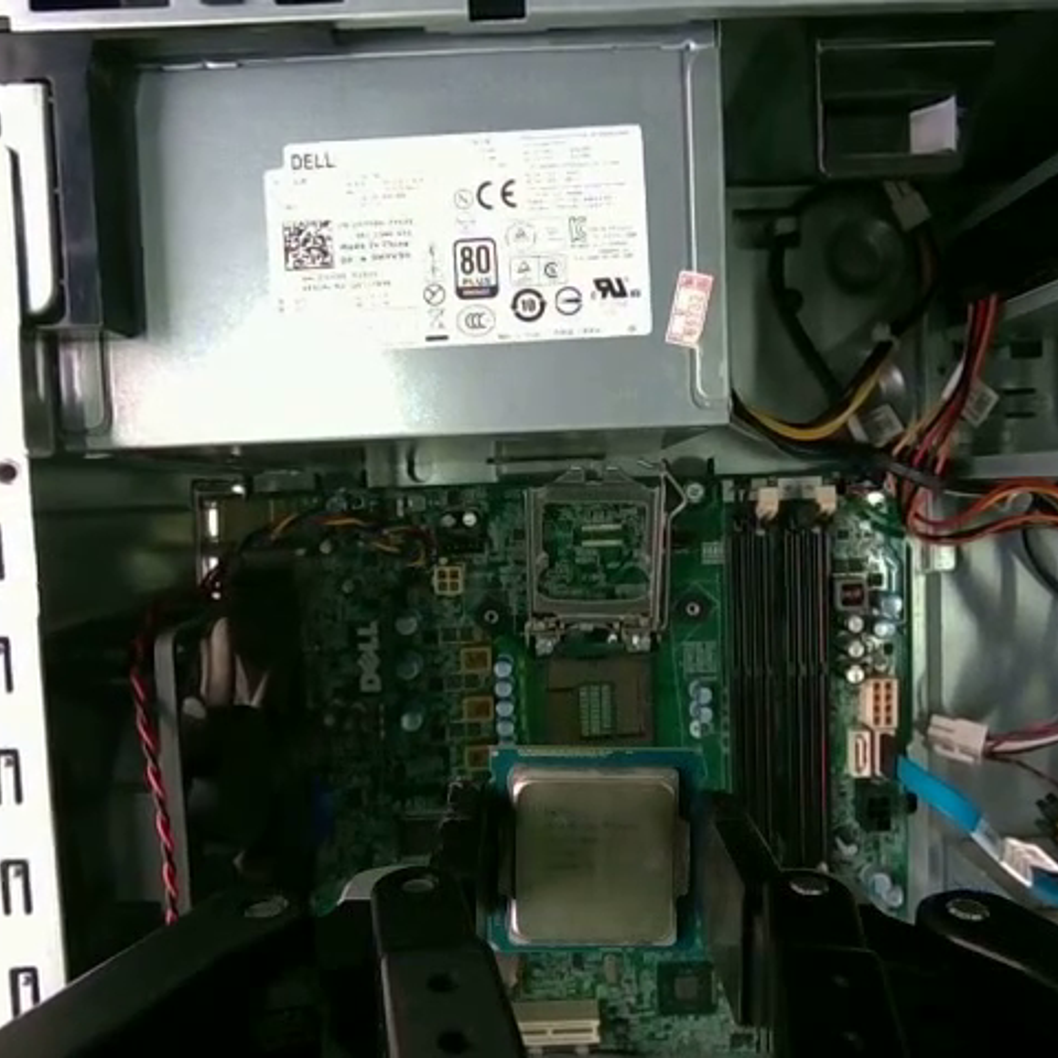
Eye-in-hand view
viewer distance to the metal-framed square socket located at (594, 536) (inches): 12.8
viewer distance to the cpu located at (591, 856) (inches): 6.1
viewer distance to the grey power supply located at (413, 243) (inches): 7.0
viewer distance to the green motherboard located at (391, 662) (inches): 12.9
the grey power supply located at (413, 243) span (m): 0.119
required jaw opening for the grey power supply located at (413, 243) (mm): 79
